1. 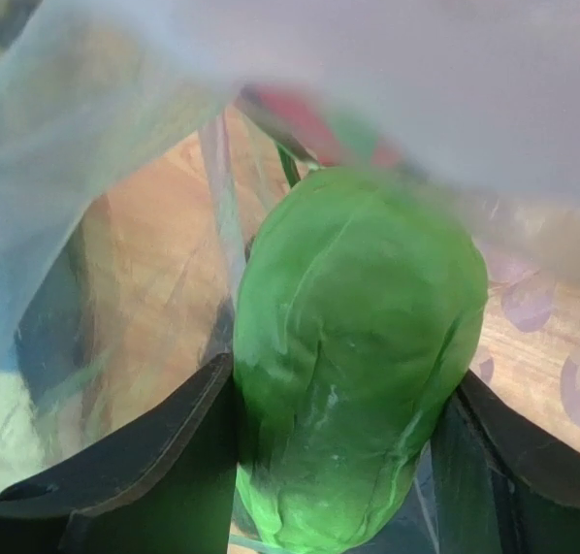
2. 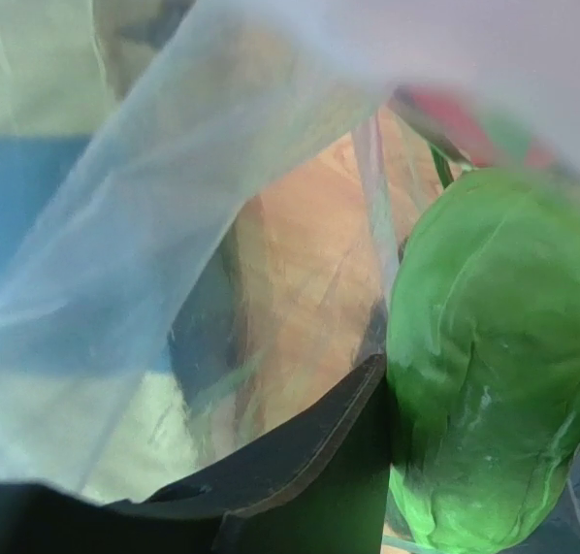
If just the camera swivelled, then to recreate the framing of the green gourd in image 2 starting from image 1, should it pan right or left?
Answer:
Left
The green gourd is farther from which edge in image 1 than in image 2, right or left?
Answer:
Right
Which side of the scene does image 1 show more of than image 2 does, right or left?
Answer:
Right
